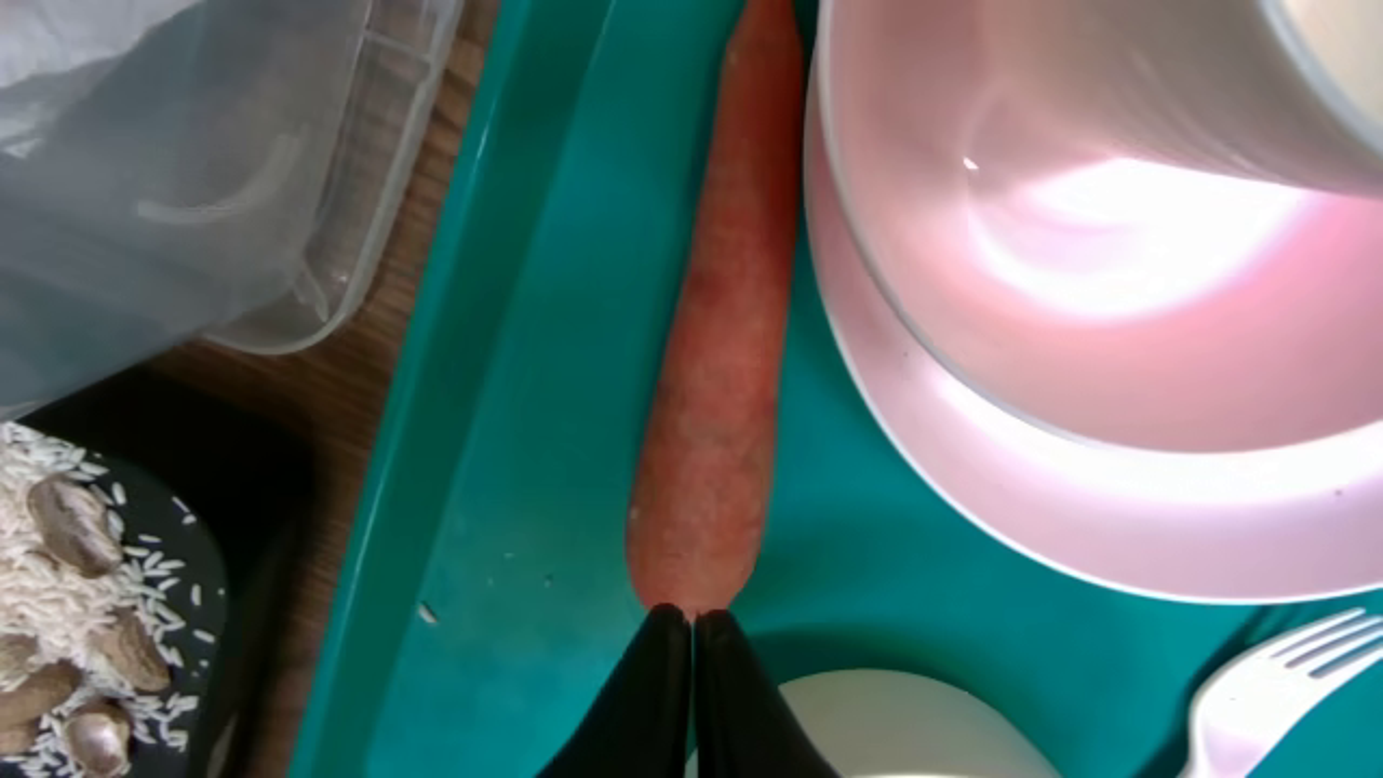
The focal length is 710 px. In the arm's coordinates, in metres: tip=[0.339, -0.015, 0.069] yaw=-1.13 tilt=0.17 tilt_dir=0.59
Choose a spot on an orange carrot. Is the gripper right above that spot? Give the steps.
Orange carrot: pixel (714, 370)
Going straight down, the gripper lands at: (695, 495)
Error right in the picture ≈ 0.003 m
Error up in the picture ≈ 0.025 m
Picture right, in the arm's axes = (cos(yaw), sin(yaw)) = (cos(-1.13), sin(-1.13)) = (0.427, -0.904)
Picture up, in the arm's axes = (-sin(yaw), cos(yaw)) = (0.904, 0.427)
Move = error right × picture right + error up × picture up = 0.003 × (0.427, -0.904) + 0.025 × (0.904, 0.427) = (0.024, 0.008) m
New position = tip + move = (0.339, -0.015) + (0.024, 0.008) = (0.363, -0.007) m
Length of the move = √(0.024² + 0.008²) = 0.025 m
Lined up (within 0.02 m)? 0.025 ≥ 0.02, so no
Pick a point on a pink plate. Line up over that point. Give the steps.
Pink plate: pixel (1081, 498)
Going straight down, the gripper lands at: (695, 495)
Error right in the picture ≈ 0.086 m
Error up in the picture ≈ -0.006 m
Picture right, in the arm's axes = (cos(yaw), sin(yaw)) = (cos(-1.13), sin(-1.13)) = (0.427, -0.904)
Picture up, in the arm's axes = (-sin(yaw), cos(yaw)) = (0.904, 0.427)
Move = error right × picture right + error up × picture up = 0.086 × (0.427, -0.904) + (-0.006) × (0.904, 0.427) = (0.031, -0.080) m
New position = tip + move = (0.339, -0.015) + (0.031, -0.080) = (0.370, -0.095) m
Length of the move = √(0.031² + (-0.080)²) = 0.086 m
Lined up before moving (within 0.02 m)? 0.086 ≥ 0.02, so no
